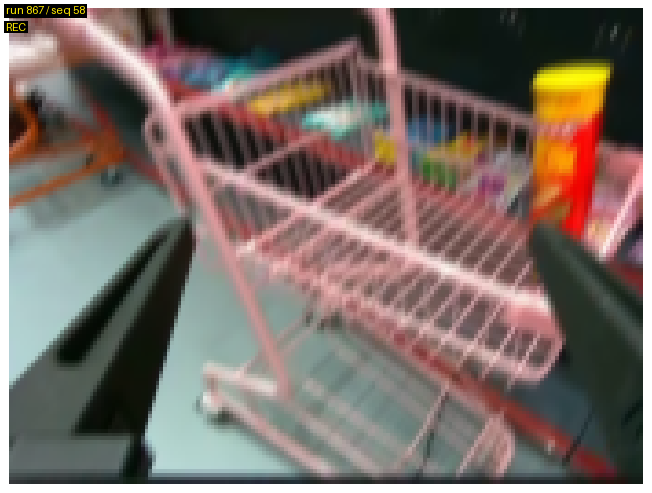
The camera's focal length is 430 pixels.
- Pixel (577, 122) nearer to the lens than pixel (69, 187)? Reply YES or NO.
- YES
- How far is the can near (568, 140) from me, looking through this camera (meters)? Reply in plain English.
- Approximately 0.428 meters.
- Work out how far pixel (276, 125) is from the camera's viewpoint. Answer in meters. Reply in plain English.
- The camera is 1.042 meters from pixel (276, 125).
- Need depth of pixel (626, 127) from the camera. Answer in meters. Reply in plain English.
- Looks like 0.804 meters.
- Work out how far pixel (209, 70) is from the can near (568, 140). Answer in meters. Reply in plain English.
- approx 1.067 meters
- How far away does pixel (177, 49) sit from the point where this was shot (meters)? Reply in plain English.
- Looks like 1.420 meters.
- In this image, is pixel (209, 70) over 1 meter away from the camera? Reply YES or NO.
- YES
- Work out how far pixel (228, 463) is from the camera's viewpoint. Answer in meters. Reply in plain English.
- About 0.915 meters.
